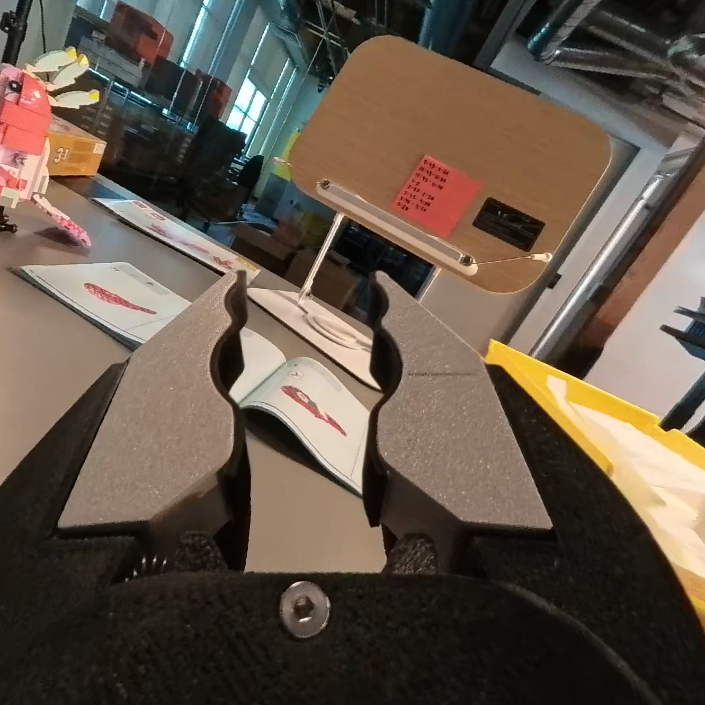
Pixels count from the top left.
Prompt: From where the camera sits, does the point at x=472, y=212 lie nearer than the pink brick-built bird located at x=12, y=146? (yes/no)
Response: No

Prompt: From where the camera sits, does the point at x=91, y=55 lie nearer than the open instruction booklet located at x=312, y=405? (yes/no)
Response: No

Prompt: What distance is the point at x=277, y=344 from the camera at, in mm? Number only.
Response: 441

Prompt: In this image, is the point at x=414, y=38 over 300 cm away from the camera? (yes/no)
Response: Yes

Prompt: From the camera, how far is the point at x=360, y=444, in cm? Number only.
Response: 34.6

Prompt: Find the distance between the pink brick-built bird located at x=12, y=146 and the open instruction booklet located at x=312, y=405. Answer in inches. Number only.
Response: 12.1

